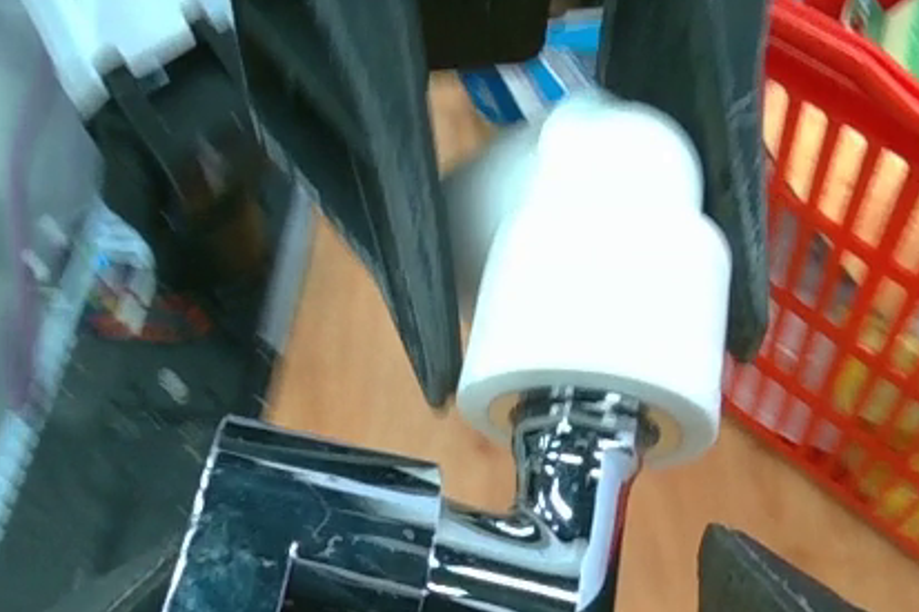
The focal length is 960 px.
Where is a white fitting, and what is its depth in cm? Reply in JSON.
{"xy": [599, 319], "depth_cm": 12.6}
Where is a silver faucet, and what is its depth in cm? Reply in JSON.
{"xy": [350, 575], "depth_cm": 10.9}
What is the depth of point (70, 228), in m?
0.57
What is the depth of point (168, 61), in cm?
42.2
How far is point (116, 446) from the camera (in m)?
0.49
